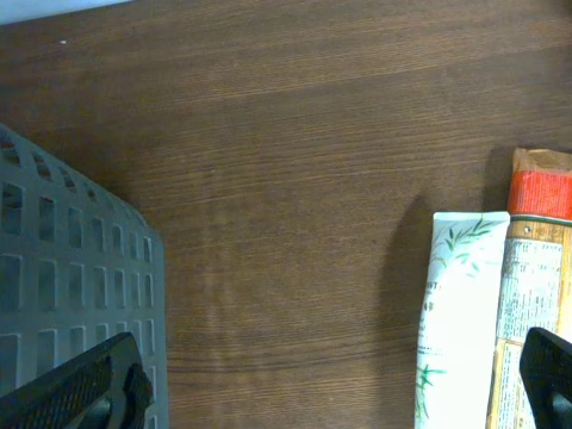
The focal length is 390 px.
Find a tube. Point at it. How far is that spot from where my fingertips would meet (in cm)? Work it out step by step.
Where the fingertips would meet: pixel (330, 352), depth ≈ 9.5 cm
Tube: pixel (458, 321), depth ≈ 29.6 cm
Forward = object depth − fingertip depth = 29.6 − 9.5 = 20.1 cm
Right of the fingertips ≈ 9.6 cm
Down from the fingertips ≈ 4.7 cm
Total distance = √(forward² + right² + down²) = √(20.1² + 9.6² + 4.7²) = 22.8 cm
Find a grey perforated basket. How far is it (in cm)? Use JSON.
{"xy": [58, 285], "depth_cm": 21.2}
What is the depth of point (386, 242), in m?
0.358
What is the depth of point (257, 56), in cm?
41.7
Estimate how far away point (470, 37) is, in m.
0.393
